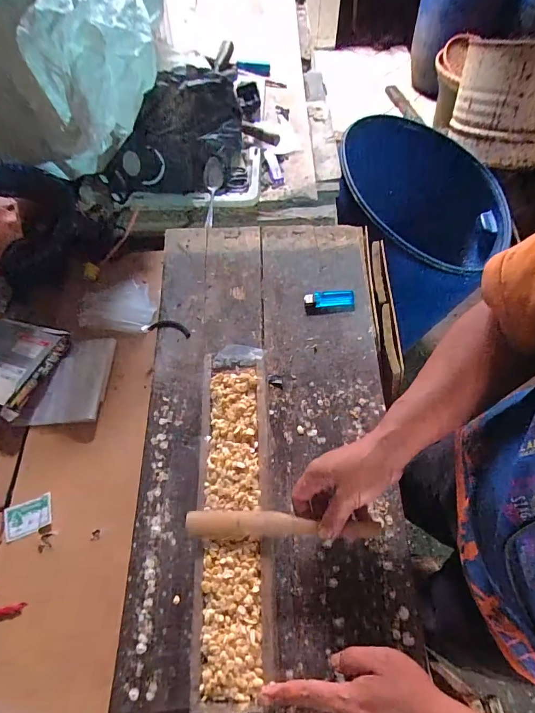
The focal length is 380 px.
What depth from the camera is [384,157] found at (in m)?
1.124

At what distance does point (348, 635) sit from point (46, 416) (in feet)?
1.703

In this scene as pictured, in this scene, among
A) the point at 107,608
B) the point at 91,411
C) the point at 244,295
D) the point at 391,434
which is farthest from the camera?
the point at 244,295

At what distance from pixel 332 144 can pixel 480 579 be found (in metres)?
0.925

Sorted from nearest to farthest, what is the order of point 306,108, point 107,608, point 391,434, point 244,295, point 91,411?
point 391,434 → point 107,608 → point 91,411 → point 244,295 → point 306,108

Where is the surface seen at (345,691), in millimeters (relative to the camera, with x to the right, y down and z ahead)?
(75, 319, 328)

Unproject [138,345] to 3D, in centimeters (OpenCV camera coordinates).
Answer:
(-20.7, -1.4, 63.5)

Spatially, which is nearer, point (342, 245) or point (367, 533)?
point (367, 533)

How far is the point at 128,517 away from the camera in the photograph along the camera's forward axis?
50.5 cm

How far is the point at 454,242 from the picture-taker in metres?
1.292

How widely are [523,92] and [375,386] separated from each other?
5.495 ft

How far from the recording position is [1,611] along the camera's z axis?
0.460m

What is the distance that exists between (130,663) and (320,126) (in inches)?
42.39

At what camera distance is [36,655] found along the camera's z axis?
44.1 centimetres

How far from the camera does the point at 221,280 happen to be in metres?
0.665

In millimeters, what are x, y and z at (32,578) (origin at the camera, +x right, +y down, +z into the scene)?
(-301, 288, 484)

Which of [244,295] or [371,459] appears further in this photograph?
[244,295]

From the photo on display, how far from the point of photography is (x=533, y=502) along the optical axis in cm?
28.6

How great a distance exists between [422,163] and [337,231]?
0.654 meters

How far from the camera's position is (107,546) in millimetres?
496

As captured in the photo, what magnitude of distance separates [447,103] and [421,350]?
1.499m

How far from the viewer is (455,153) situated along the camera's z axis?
1.135m

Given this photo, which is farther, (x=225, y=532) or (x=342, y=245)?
(x=342, y=245)
